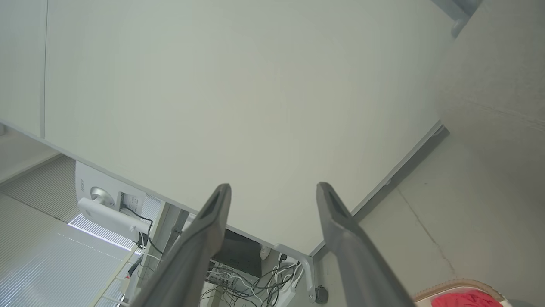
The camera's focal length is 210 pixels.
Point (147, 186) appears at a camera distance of 82.7cm.
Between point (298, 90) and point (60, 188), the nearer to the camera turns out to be point (298, 90).
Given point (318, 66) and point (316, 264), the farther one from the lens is point (316, 264).
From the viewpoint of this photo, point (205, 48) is 61.6cm away.
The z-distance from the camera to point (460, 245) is 48.8cm.
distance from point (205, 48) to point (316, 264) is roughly 100.3cm
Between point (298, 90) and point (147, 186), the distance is 68.2cm.
